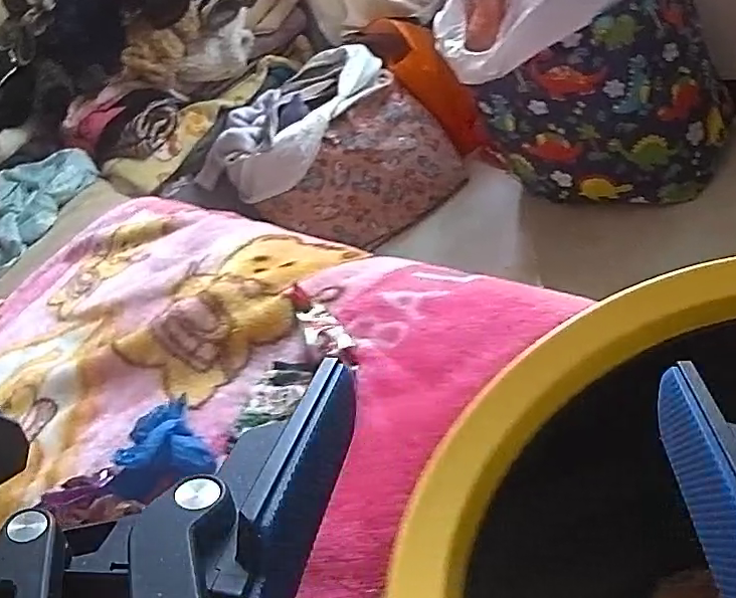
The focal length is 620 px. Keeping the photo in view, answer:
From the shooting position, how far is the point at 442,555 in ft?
0.66

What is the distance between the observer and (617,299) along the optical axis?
25.2 centimetres

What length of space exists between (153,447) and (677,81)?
108.8 cm

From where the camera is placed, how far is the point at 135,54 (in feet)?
5.35

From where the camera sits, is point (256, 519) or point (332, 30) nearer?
point (256, 519)

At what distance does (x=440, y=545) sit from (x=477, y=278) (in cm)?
22.5

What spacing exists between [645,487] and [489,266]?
103.6 centimetres

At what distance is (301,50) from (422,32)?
0.45 meters

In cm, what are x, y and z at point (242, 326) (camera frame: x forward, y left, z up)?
(45.7, 9.4, -2.1)

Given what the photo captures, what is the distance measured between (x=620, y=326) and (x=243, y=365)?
28.2cm

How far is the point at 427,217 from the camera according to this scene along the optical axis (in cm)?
158.0

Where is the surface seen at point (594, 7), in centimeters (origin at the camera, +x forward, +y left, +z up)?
(91.8, -37.4, 49.8)

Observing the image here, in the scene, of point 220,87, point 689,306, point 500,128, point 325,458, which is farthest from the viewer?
point 220,87

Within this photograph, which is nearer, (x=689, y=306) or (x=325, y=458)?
(x=325, y=458)

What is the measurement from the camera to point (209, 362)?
458 millimetres

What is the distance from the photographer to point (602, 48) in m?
0.96

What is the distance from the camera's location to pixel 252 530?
0.08 meters

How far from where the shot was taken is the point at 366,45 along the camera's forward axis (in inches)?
65.76

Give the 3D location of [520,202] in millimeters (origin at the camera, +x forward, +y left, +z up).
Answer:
(1422, -360, 228)

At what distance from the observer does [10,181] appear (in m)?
1.45

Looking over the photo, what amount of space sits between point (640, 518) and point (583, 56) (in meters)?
0.92

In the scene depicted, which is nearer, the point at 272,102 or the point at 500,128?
the point at 500,128

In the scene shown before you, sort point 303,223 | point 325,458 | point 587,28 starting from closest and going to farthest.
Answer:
point 325,458 → point 587,28 → point 303,223
